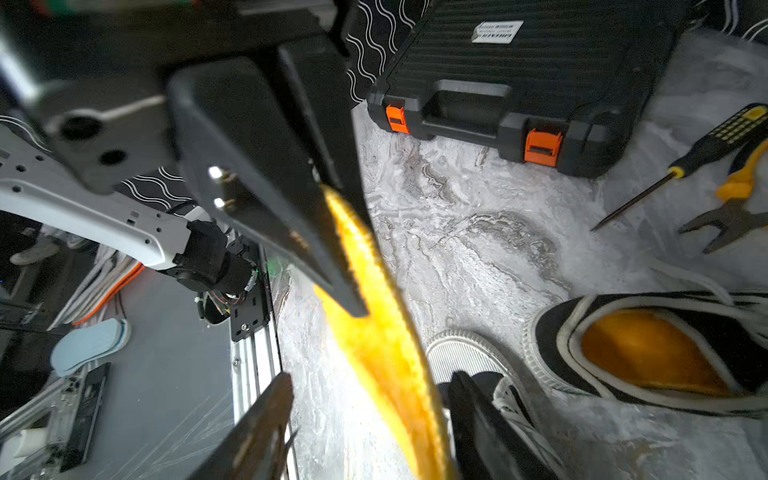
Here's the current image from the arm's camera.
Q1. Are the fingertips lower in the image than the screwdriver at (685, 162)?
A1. yes

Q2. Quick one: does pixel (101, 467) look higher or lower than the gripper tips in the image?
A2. lower

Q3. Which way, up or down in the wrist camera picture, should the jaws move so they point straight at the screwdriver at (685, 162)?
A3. up

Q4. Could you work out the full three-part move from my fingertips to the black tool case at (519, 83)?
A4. 7.3 in to the right, 3.8 in up, 12.9 in forward

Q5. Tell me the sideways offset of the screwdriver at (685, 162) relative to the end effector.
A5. 13.1 in to the right

